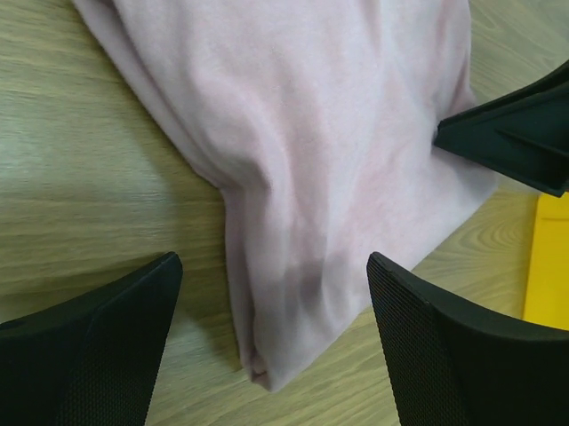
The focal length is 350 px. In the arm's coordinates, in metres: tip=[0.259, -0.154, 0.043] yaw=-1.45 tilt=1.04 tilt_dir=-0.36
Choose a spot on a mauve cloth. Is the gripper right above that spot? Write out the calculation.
Mauve cloth: at (305, 106)
Where the gripper would land: (271, 261)
Error right in the image ≈ 0.008 m
Error up in the image ≈ 0.065 m
Image right, in the arm's axes = (cos(yaw), sin(yaw)) = (cos(-1.45), sin(-1.45)) = (0.121, -0.993)
Image up, in the arm's axes = (-sin(yaw), cos(yaw)) = (0.993, 0.121)
Move = error right × image right + error up × image up = 0.008 × (0.121, -0.993) + 0.065 × (0.993, 0.121) = (0.066, 0.000) m
Target = tip + move = (0.259, -0.154) + (0.066, 0.000) = (0.325, -0.154) m
Distance to move = √(0.066² + 0.000²) = 0.066 m
Lined up (within 0.02 m)? 0.066 ≥ 0.02, so no
